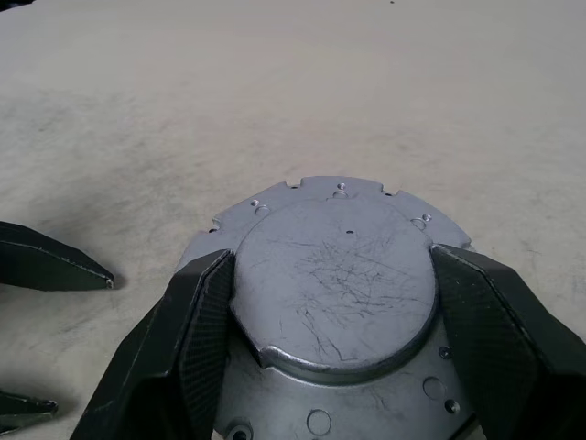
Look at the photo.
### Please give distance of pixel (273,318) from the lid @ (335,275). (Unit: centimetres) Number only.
2

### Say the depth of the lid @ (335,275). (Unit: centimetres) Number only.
10

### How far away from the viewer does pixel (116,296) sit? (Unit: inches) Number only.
6

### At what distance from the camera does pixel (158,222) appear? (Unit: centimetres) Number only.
17

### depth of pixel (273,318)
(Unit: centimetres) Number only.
9

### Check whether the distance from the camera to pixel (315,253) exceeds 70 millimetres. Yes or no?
Yes

